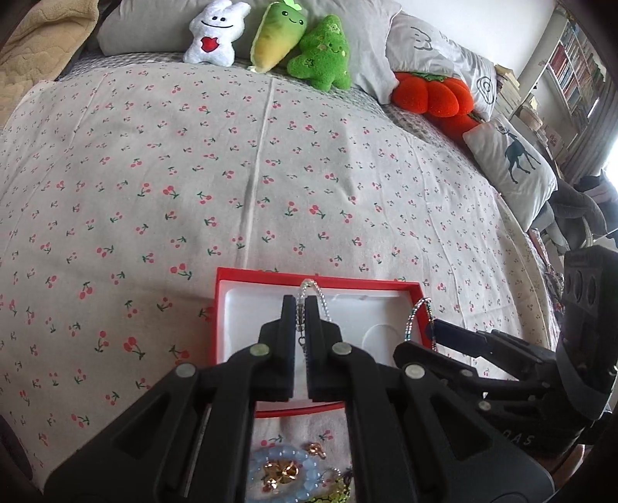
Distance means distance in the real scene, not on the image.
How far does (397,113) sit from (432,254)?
1.791 ft

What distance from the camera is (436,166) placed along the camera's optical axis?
0.434 meters

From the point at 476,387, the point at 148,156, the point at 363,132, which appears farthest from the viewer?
the point at 363,132

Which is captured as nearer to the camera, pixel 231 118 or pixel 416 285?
pixel 416 285

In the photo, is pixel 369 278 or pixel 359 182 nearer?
pixel 369 278

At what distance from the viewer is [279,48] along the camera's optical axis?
38.1 cm

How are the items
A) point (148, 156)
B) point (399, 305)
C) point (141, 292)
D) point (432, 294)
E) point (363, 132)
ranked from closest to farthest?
1. point (141, 292)
2. point (399, 305)
3. point (148, 156)
4. point (432, 294)
5. point (363, 132)

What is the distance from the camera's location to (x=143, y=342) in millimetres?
138

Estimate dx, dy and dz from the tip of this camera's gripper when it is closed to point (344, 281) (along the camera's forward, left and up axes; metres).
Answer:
(0.047, -0.035, 0.006)

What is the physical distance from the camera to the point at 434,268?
288mm

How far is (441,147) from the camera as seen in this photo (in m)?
0.484

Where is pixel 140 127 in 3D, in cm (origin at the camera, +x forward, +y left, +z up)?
(23.2, 20.7, 15.2)

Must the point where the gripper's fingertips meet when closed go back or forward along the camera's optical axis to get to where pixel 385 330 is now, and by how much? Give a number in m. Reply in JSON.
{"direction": "forward", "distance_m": 0.057}

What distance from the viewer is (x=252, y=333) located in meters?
0.147

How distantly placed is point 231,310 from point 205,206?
0.116 meters

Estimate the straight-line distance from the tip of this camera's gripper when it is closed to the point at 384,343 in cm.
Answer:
10.1

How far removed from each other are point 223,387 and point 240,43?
59.1 centimetres

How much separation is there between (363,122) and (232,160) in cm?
24.6

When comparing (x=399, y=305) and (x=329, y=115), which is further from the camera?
(x=329, y=115)

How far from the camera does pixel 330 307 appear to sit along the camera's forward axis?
0.179 m

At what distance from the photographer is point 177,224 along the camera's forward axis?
19.8 centimetres

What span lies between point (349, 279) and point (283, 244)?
8.1 cm

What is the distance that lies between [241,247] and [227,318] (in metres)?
0.082

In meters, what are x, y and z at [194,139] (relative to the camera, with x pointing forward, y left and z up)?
(0.259, 0.132, 0.131)

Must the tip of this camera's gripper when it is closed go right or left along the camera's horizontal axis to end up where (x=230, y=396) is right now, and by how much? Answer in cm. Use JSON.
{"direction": "left", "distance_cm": 1.9}

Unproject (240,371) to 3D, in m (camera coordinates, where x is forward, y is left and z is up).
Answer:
(0.066, 0.018, -0.040)

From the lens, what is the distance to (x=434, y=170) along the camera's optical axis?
42.5 cm
